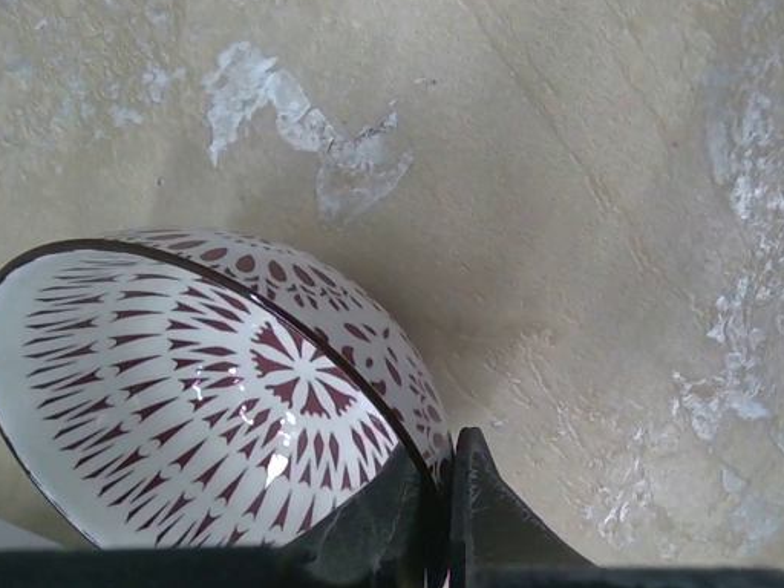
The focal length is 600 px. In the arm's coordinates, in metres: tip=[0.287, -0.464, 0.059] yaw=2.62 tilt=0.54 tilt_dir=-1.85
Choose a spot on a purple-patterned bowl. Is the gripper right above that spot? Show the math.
Purple-patterned bowl: at (193, 388)
Where the gripper would land: (469, 383)
Offset right in the image ~ -0.075 m
Offset up in the image ~ 0.004 m
Image right, in the arm's axes = (cos(yaw), sin(yaw)) = (cos(2.62), sin(2.62)) = (-0.867, 0.498)
Image up, in the arm's axes = (-sin(yaw), cos(yaw)) = (-0.498, -0.867)
Move = offset right * image right + offset up * image up = -0.075 * (-0.867, 0.498) + 0.004 * (-0.498, -0.867) = (0.063, -0.041) m
Target = tip + move = (0.287, -0.464) + (0.063, -0.041) = (0.350, -0.505) m
Distance to move = sqrt(0.063**2 + (-0.041)**2) = 0.075 m
Lined up (within 0.02 m)? 0.075 >= 0.02, so no
